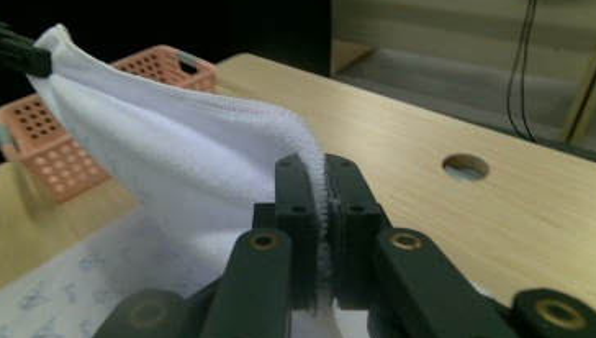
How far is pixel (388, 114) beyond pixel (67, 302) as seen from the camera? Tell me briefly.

Close to 18.2 centimetres.

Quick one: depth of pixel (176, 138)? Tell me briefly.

Around 16.7 centimetres.

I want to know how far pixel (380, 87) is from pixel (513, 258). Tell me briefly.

That's roughly 166.4 centimetres.

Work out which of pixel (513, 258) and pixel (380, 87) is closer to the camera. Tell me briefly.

Pixel (513, 258) is in front.

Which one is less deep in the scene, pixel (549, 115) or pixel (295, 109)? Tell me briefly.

Pixel (295, 109) is nearer.

